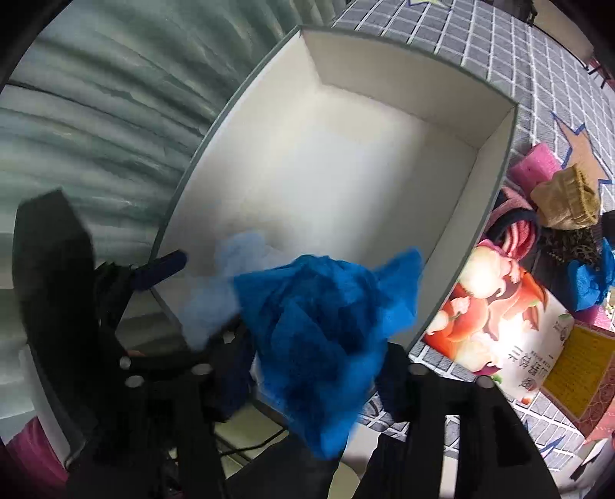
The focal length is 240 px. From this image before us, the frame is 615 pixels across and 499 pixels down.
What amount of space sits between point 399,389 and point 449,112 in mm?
207

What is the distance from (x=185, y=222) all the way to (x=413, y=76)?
23.3cm

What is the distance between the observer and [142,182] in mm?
460

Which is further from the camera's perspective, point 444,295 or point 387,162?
point 387,162

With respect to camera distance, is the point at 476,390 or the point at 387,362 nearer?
the point at 476,390

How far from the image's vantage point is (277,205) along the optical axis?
224 mm

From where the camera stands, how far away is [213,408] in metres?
0.063

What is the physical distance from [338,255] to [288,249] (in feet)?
0.154

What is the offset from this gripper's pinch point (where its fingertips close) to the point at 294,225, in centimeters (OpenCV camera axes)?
(-1.5, -7.0, 9.0)

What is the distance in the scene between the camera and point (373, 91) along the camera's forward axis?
182 millimetres

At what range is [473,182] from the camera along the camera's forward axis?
14.7cm

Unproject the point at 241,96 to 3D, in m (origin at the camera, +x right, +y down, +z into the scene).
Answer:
(-0.057, -0.139, 0.158)

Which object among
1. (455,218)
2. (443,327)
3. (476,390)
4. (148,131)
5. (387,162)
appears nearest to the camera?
(476,390)

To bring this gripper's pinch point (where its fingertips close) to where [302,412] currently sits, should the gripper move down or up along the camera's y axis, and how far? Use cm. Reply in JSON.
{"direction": "down", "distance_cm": 3.3}

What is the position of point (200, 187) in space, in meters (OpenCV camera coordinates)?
(-0.096, -0.066, 0.186)

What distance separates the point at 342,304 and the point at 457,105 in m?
0.181

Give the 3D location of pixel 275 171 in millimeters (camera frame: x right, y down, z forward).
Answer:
(-35, -91, 224)

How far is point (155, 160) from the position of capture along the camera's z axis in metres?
0.458

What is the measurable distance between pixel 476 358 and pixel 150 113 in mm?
704

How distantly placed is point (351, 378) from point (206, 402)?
0.189ft

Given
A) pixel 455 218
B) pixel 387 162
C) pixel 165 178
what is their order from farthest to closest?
pixel 165 178
pixel 387 162
pixel 455 218

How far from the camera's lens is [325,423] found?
8.5cm

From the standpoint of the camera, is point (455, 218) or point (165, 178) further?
point (165, 178)

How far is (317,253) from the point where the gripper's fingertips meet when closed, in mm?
94

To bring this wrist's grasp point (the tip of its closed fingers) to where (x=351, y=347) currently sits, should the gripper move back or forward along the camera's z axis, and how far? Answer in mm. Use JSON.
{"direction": "back", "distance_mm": 34}

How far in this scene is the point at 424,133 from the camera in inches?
7.26

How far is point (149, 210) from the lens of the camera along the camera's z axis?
1.725 ft
